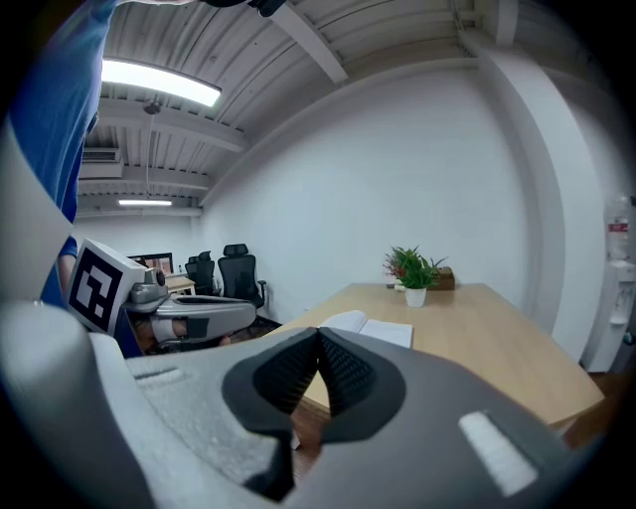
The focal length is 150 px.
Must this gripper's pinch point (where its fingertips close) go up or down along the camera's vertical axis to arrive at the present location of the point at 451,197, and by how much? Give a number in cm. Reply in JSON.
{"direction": "up", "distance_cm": 43.3}

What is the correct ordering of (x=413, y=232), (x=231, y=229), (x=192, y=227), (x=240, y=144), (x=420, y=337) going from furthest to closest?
(x=192, y=227) > (x=231, y=229) > (x=240, y=144) > (x=413, y=232) > (x=420, y=337)

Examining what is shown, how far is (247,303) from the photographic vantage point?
153mm

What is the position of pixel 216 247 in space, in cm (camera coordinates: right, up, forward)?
(-226.2, 15.9, 286.9)

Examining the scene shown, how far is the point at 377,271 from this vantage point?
1122 mm

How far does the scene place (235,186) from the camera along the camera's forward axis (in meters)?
2.216

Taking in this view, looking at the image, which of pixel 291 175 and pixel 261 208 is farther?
pixel 261 208

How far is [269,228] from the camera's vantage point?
177.5cm

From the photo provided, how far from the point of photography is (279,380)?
0.063 meters

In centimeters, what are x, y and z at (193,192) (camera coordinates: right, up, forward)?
(-362.5, 177.1, 333.5)

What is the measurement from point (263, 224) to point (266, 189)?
445 millimetres

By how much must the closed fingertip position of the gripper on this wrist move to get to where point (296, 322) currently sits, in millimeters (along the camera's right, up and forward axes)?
(-97, -247, 513)

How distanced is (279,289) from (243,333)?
2.671ft

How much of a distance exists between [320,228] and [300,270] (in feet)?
1.659

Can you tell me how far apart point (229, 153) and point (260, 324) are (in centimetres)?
295.0

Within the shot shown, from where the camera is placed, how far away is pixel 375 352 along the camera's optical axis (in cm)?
6.7

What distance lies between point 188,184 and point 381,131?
3.645 m

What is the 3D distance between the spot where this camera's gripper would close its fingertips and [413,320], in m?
0.591

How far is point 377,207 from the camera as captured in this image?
1.074 m

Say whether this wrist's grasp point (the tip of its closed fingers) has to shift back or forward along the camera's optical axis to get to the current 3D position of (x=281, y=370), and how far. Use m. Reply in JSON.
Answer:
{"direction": "back", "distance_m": 0.041}

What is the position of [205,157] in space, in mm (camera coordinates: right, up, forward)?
(-2166, 1823, 2112)

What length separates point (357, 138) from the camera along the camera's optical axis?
3.528ft

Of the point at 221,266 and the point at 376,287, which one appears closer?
the point at 376,287

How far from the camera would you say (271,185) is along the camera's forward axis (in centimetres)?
169.2

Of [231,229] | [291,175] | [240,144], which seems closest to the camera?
[291,175]

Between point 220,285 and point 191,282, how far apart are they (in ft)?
4.334
